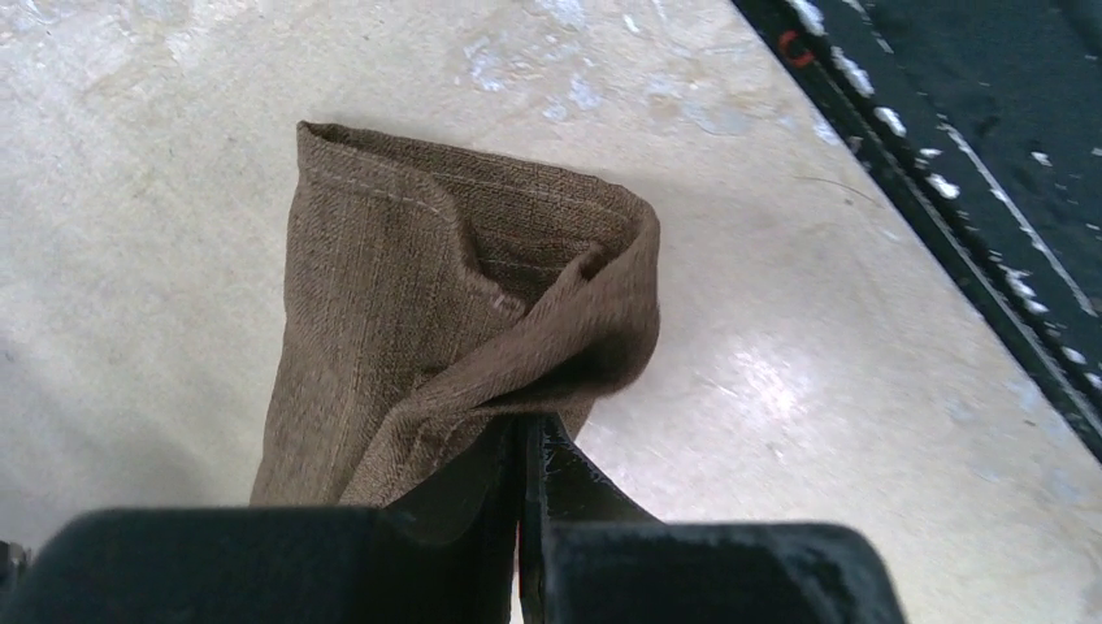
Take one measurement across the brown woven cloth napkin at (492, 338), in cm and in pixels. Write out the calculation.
Real size ~ 10.4 cm
Endpoints: (286, 313), (647, 358)
Size in pixels = sqrt((647 - 286)**2 + (358 - 313)**2) = 364 px
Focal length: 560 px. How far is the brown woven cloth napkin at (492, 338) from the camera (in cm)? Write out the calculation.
Distance = focal length * real size / size in pixels = 560 * 10.4 / 364 = 16.0 cm
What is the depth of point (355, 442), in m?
0.165
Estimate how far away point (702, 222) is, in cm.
14.5
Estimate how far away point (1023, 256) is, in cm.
13.7
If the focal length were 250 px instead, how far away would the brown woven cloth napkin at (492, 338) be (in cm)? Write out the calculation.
Distance = focal length * real size / size in pixels = 250 * 10.4 / 364 = 7.1 cm
